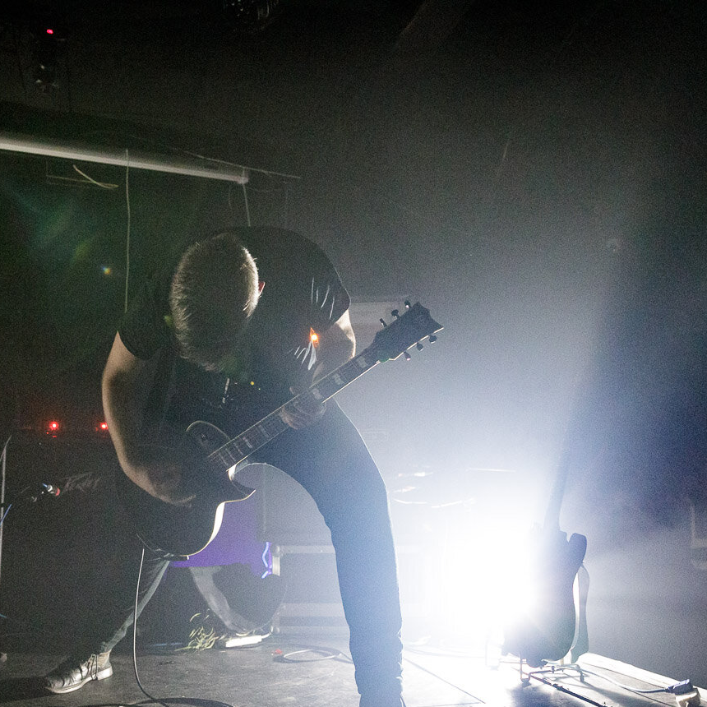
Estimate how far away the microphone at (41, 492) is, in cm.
362.5
